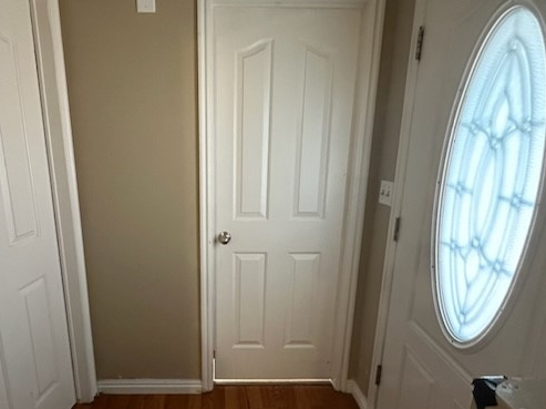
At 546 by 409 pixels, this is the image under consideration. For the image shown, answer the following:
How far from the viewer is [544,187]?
3.09 ft

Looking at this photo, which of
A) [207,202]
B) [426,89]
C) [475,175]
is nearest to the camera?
[475,175]

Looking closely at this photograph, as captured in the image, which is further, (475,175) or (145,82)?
(145,82)

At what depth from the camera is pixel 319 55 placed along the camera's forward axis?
172cm

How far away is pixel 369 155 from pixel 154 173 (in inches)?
41.4

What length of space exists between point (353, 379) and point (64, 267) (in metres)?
1.70

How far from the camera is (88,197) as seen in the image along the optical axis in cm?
159

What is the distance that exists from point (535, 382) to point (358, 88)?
1505 millimetres

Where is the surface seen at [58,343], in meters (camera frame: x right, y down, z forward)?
(-1.08, 0.69, 1.52)

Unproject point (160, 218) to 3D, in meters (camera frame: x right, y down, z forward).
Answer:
(-0.59, 0.08, 1.67)

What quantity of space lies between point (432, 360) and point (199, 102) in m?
1.42

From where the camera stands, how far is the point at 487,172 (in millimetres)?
1140

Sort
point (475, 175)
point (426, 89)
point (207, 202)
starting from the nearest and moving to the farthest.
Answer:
point (475, 175) < point (426, 89) < point (207, 202)

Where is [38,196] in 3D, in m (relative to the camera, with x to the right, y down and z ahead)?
(-1.05, -0.03, 1.38)

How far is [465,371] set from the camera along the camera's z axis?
116 centimetres

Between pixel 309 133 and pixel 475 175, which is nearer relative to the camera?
pixel 475 175

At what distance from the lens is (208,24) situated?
61.4 inches

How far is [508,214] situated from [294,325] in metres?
1.23

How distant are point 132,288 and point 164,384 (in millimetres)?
607

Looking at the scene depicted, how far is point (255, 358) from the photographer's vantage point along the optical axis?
6.42 ft

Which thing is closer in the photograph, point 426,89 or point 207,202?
point 426,89

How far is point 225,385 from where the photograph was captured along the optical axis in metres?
1.94

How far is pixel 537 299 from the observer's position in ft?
3.13
